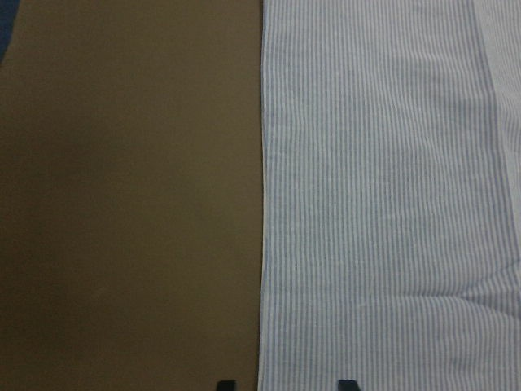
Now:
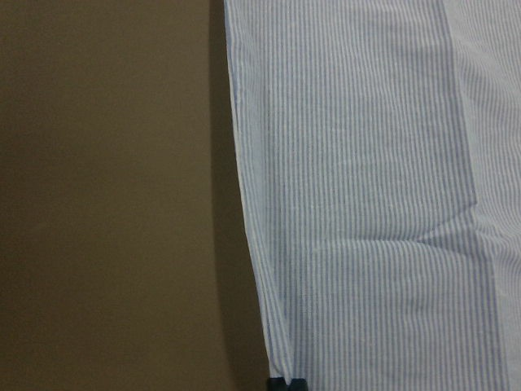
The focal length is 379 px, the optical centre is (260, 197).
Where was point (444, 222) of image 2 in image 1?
[488, 279]
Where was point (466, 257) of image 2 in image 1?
[509, 315]
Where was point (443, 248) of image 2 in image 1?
[486, 305]
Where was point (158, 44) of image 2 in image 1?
[208, 95]
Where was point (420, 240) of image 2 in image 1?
[464, 297]
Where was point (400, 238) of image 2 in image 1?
[443, 294]
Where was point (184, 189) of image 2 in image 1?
[232, 242]
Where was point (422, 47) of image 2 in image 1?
[465, 99]
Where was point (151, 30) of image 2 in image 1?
[201, 81]
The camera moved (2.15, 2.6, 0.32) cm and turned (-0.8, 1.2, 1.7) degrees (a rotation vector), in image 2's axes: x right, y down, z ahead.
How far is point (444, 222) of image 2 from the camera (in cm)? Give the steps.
Match in image 1: (488, 279)
Lens distortion: small
Corrected for the turn = (488, 279) rotated by (0.8, -1.2, -1.7) degrees = (479, 266)
Parallax in y = 266 − 222 = 44 px
Pixels from centre = 266 − 197 = 69 px
Depth = (focal length × move down − pixels from centre × move ahead) ÷ parallax = (379 × 2.6 − 69 × 0.32) ÷ 44 = (985.4 − 22.08) ÷ 44 = 963.32 ÷ 44 = 21.9 cm
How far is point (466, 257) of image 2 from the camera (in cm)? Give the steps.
Match in image 1: (509, 315)
Lens distortion: small
Corrected for the turn = (509, 315) rotated by (0.8, -1.2, -1.7) degrees = (500, 301)
Parallax in y = 301 − 257 = 44 px
Pixels from centre = 301 − 197 = 104 px
Depth = (focal length × move down − pixels from centre × move ahead) ÷ parallax = (379 × 2.6 − 104 × 0.32) ÷ 44 = (985.4 − 33.28) ÷ 44 = 952.12 ÷ 44 = 21.6 cm
